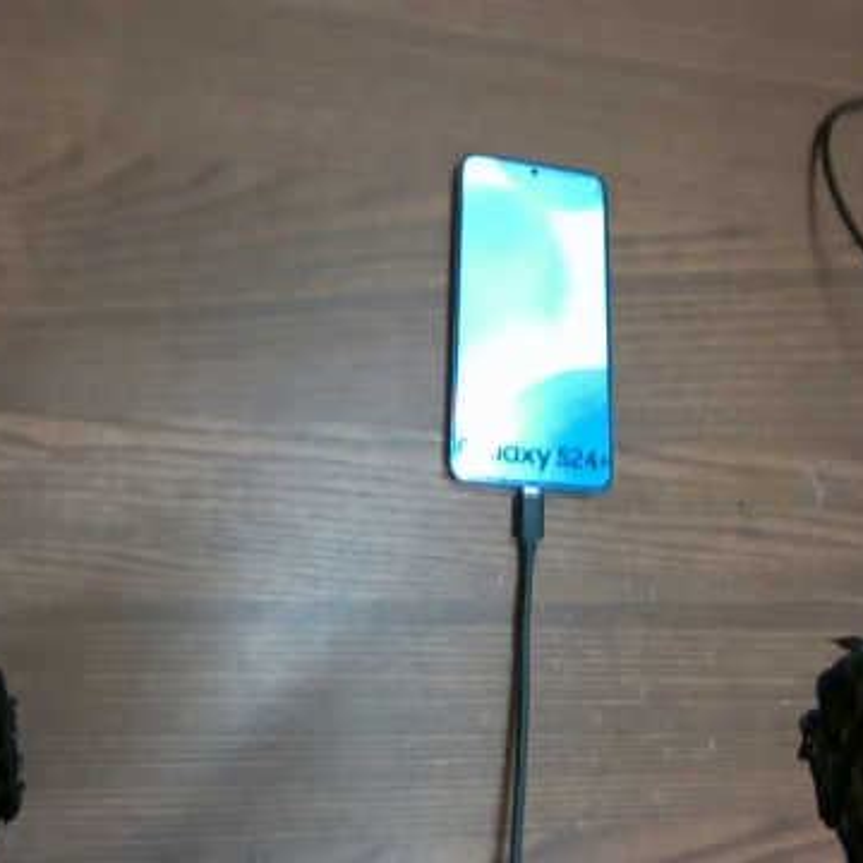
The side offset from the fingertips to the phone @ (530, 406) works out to 6.1 cm to the right.
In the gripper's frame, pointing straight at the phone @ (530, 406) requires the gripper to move down.
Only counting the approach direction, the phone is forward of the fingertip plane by 24.4 cm.
